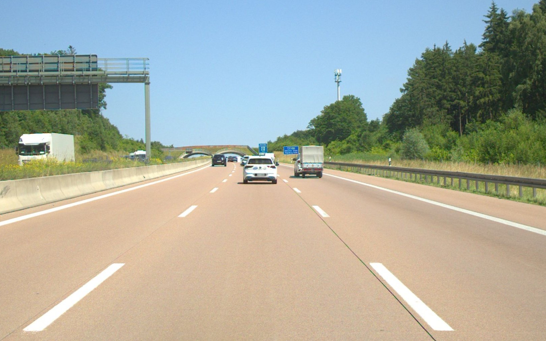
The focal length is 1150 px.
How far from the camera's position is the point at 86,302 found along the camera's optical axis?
11697 mm

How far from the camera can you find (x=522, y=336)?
9.64 metres

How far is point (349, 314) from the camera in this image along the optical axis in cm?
1078

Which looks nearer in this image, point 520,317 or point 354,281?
point 520,317

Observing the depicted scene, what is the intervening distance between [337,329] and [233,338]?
98 cm

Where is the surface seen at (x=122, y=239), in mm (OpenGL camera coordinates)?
(-2656, -1207, -20306)

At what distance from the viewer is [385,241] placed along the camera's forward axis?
19.7 metres

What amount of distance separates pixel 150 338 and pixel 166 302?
7.15 feet

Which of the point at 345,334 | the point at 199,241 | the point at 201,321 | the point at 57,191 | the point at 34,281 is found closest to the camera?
the point at 345,334

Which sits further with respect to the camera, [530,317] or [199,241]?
[199,241]

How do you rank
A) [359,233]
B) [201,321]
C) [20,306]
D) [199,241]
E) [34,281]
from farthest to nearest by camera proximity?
[359,233] → [199,241] → [34,281] → [20,306] → [201,321]

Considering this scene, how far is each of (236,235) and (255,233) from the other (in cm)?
43

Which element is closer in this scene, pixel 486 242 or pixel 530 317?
pixel 530 317

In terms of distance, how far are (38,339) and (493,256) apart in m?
9.39

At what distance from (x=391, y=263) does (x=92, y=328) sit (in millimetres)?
6696

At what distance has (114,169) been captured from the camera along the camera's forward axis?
49.7 metres

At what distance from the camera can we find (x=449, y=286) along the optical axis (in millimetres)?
13301

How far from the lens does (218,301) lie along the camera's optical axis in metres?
11.9

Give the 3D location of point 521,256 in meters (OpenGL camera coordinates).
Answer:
(3.72, -1.27, -17.22)

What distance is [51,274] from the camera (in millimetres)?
14482

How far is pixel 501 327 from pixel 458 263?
5761mm

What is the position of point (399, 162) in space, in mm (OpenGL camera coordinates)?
(8473, 533, -77149)

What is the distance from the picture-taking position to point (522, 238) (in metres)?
20.5
